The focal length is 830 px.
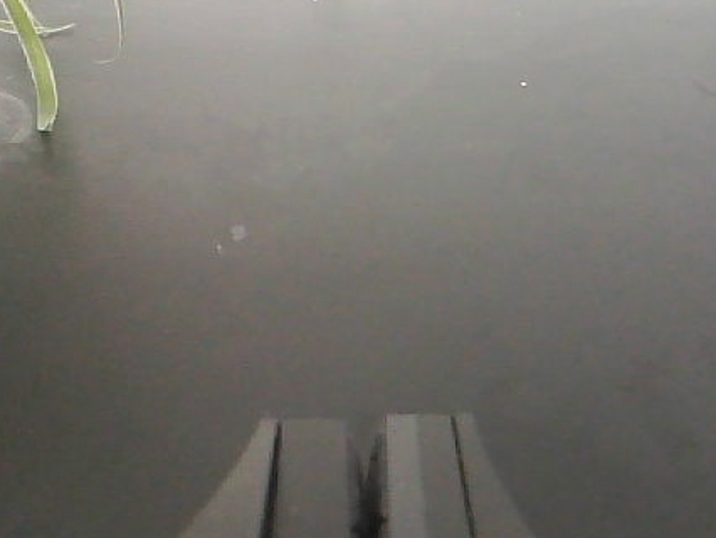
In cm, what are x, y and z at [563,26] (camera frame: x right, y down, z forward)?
(17.4, -20.5, 69.9)

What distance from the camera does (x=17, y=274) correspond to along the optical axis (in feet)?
1.29

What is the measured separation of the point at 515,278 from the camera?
0.39 meters

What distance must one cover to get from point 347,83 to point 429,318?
0.28 metres

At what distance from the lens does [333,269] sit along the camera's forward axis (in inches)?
15.73

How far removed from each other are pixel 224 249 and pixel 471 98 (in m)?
0.24

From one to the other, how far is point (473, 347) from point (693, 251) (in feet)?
0.46

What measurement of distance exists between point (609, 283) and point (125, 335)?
221 mm

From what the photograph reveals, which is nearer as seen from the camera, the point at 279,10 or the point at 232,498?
the point at 232,498

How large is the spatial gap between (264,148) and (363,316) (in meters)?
0.18

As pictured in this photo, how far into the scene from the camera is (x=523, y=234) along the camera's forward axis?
426mm

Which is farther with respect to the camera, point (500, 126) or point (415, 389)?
point (500, 126)

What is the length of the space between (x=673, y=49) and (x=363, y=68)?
0.807 feet

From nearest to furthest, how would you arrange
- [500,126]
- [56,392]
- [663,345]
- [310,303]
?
[56,392] → [663,345] → [310,303] → [500,126]

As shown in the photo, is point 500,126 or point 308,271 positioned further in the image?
point 500,126

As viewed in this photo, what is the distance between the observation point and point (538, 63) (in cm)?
63.1

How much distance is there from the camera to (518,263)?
0.40 m

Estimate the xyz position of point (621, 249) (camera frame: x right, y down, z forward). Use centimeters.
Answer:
(13.1, -1.0, 41.3)

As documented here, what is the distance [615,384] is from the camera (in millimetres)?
331

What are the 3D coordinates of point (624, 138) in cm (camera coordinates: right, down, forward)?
(16.7, -8.2, 51.9)

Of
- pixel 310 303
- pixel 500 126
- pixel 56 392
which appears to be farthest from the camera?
pixel 500 126

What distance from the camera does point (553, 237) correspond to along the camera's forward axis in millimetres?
423

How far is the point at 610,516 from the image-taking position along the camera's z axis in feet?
0.91
